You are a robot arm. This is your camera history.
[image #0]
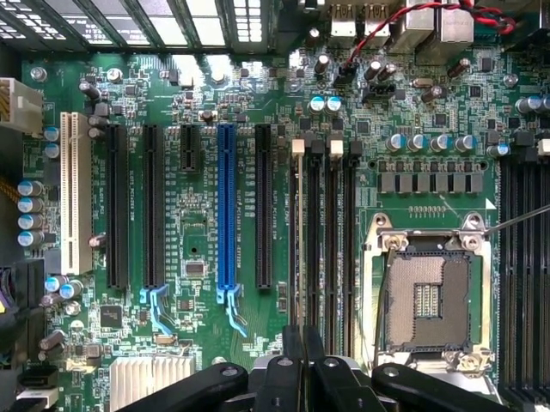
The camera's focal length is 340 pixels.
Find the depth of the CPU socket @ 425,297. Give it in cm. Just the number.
19.6
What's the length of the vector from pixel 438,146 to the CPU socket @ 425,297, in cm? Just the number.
8.7
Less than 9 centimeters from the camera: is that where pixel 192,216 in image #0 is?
no
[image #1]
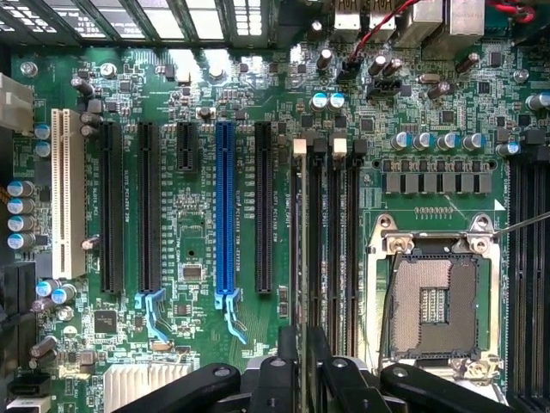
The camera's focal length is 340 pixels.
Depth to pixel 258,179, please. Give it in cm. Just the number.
17.9
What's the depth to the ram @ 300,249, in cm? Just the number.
18.7
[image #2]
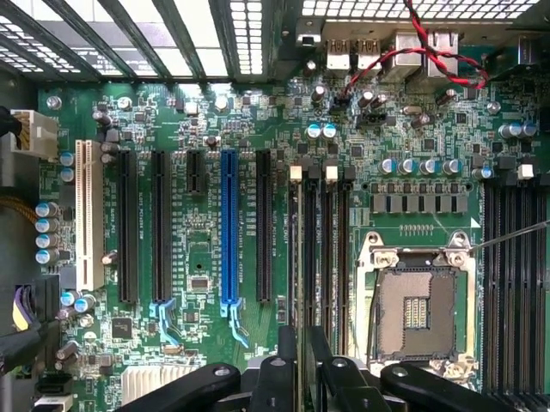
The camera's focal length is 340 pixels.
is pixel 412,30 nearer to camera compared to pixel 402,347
yes
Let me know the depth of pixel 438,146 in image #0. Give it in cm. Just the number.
19.0
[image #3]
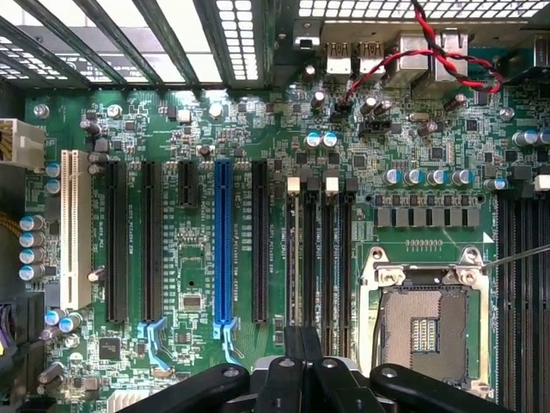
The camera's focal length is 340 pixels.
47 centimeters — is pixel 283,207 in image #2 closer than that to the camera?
yes
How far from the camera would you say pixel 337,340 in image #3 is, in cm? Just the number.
19.4
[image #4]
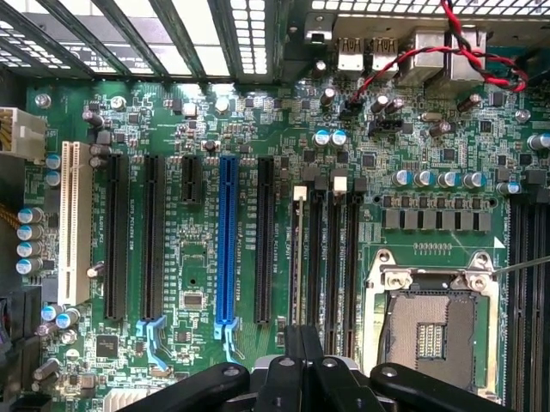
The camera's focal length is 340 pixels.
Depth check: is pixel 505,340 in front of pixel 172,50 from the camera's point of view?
no
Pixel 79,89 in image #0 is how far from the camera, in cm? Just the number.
18.0
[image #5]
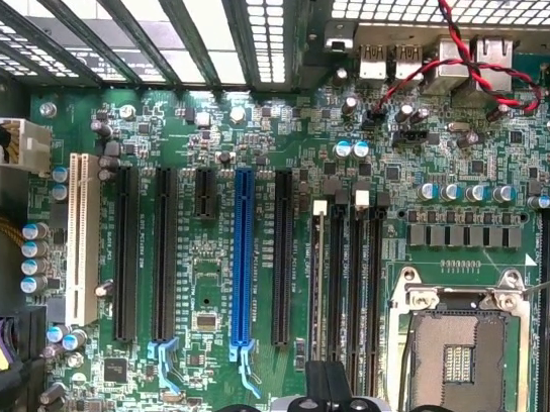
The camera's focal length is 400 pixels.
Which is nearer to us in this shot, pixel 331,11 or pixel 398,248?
pixel 331,11
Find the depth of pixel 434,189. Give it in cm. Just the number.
20.2
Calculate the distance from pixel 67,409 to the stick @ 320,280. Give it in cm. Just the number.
15.1
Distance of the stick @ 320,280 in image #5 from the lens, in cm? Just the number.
20.6
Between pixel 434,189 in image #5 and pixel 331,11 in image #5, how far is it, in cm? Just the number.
9.9
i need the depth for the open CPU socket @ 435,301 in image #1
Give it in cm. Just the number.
19.0
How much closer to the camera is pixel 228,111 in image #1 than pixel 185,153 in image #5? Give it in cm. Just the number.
3.0
